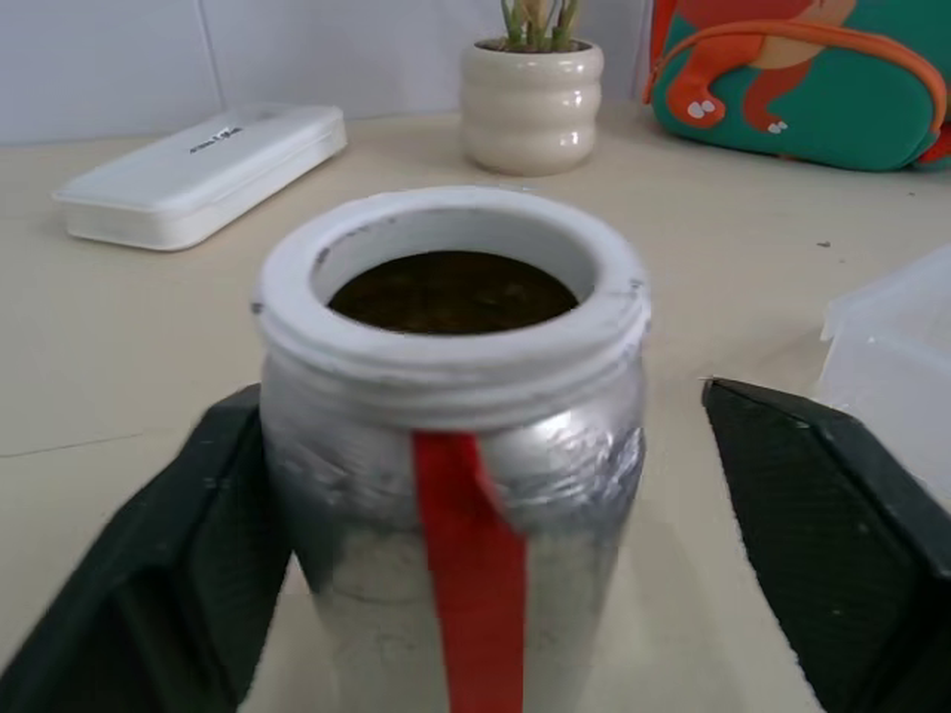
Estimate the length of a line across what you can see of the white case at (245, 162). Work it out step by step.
Real size ≈ 20.0 cm
Edges: (77, 235), (342, 121)
Size in the image = √((342 - 77)² + (235 - 121)²) = 288 px
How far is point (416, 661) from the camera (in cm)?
7.3
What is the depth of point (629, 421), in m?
0.07
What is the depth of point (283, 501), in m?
0.07
